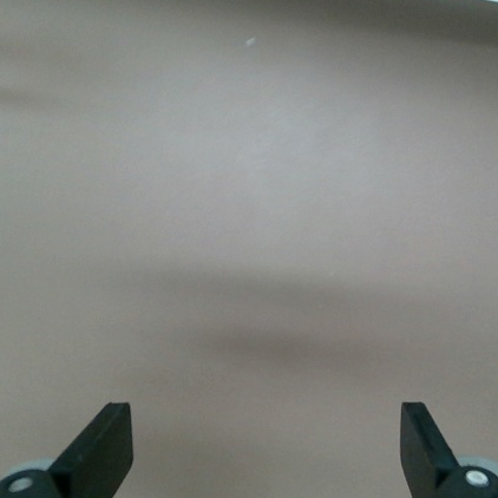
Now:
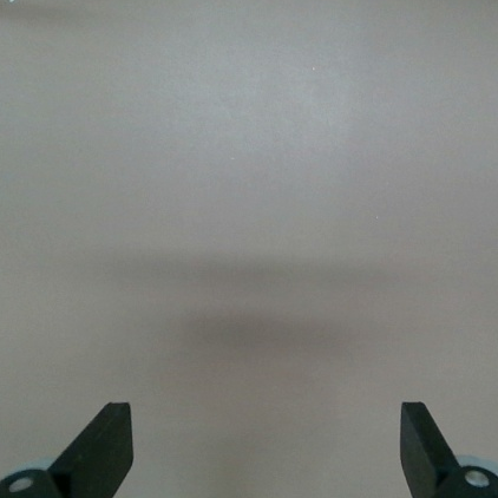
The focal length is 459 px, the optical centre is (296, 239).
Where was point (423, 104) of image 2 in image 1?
[370, 198]
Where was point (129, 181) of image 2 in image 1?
[81, 254]
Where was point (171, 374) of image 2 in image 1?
hidden
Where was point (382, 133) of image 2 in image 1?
[330, 224]
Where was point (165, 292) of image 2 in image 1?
[109, 364]
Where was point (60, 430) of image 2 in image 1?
out of view
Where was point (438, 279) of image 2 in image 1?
[381, 369]
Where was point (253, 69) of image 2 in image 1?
[206, 156]
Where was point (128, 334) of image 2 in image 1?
[69, 403]
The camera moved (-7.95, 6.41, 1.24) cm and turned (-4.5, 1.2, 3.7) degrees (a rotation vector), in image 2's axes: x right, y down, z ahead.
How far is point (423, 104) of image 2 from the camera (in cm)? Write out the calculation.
Match in image 1: (370, 198)
Lens distortion: small
Without the rotation = (370, 198) rotated by (4.5, -1.2, -3.7) degrees = (357, 157)
Shift in x = 357 - 423 = -66 px
Pixels from centre = 357 - 296 = 61 px
Depth = (focal length · move right - pixels from centre · move ahead) / shift = (459 · (-7.95) - 61 · 1.24) / (-66) = (-3649.05 - 75.64) / (-66) = -3724.69 / (-66) = 56.4 cm
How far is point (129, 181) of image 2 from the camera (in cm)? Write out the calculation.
Match in image 1: (81, 254)
Lens distortion: small
Without the rotation = (81, 254) rotated by (4.5, -1.2, -3.7) degrees = (70, 232)
Shift in x = 70 - 129 = -59 px
Pixels from centre = 70 - 296 = -226 px
Depth = (focal length · move right - pixels from centre · move ahead) / shift = (459 · (-7.95) - (-226) · 1.24) / (-59) = (-3649.05 - (-280.24)) / (-59) = -3368.81 / (-59) = 57.1 cm
